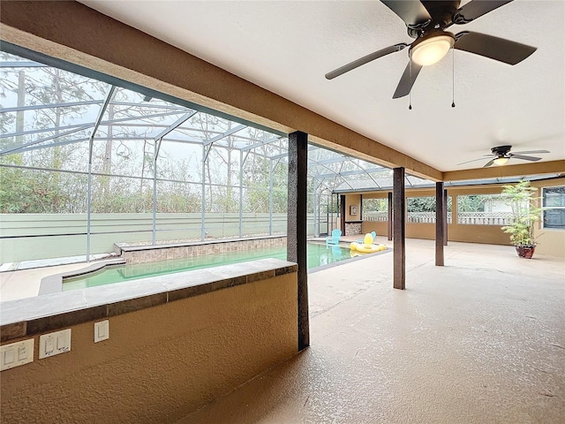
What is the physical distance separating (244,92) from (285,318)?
6.32ft

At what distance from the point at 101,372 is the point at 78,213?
733 cm

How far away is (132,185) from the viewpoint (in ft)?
25.3

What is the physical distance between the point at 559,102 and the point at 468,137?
3.60 ft

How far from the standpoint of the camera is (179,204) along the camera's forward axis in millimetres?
8594

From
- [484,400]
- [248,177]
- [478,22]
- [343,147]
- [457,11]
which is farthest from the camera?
[248,177]

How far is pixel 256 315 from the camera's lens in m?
2.06

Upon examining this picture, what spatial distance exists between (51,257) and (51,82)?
14.2 feet

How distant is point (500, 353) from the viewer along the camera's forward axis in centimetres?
238

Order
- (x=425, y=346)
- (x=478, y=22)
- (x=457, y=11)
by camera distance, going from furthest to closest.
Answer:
1. (x=425, y=346)
2. (x=478, y=22)
3. (x=457, y=11)

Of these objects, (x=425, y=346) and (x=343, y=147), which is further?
(x=343, y=147)

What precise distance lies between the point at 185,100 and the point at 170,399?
1967 mm

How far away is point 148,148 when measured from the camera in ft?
25.7

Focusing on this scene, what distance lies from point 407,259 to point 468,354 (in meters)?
5.19

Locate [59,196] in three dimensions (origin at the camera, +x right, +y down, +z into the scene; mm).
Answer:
(-5794, -402, 6641)

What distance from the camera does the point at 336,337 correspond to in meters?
2.69

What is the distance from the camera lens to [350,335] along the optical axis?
2742 millimetres

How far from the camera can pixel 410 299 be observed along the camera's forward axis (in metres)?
3.86

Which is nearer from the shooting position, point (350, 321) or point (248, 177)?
point (350, 321)

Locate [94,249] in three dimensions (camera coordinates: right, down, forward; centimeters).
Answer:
(-533, 107, 726)

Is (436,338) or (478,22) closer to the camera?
(478,22)

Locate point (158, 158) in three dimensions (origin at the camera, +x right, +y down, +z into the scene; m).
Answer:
(-3.74, -1.61, 7.71)

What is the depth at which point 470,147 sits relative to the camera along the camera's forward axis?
394 cm
